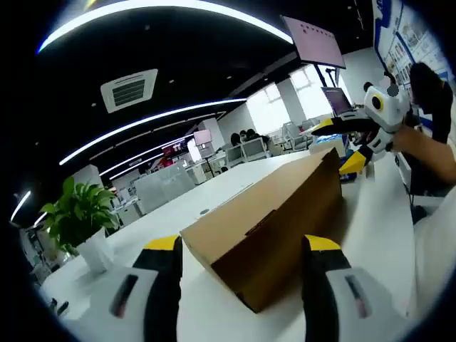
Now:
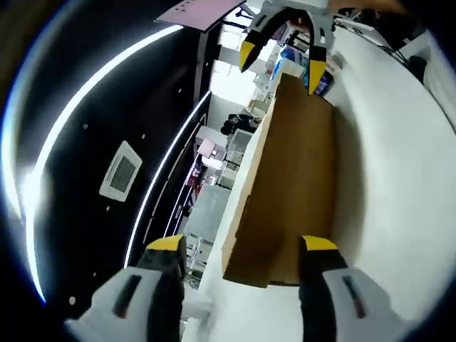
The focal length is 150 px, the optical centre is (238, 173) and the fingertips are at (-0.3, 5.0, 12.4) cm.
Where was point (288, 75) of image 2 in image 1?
[336, 151]
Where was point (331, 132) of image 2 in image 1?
[331, 211]
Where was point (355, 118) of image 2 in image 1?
[354, 214]
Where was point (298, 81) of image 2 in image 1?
[337, 160]
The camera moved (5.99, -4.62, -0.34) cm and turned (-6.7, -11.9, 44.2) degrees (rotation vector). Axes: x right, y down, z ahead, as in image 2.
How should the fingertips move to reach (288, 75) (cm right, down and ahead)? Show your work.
Same point in image 1: (336, 151)
Lens distortion: too large to triangulate
Depth by eye ≈ 20.7 cm
Right of the camera ≈ 8.6 cm
Down from the camera ≈ -16.7 cm
Offset = (right, down, depth) - fingertips = (8.6, -16.7, 20.7) - (-0.3, 5.0, 12.4) = (8.9, -21.7, 8.3) cm
Between the fingers? no
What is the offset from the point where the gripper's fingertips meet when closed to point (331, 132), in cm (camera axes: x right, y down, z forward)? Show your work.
Same point in image 1: (331, 211)
Lens distortion: too large to triangulate
Depth by eye ≈ 19.6 cm
Right of the camera ≈ 14.5 cm
Down from the camera ≈ -6.3 cm
Offset = (right, down, depth) - fingertips = (14.5, -6.3, 19.6) - (-0.3, 5.0, 12.4) = (14.8, -11.3, 7.2) cm
Between the fingers? no
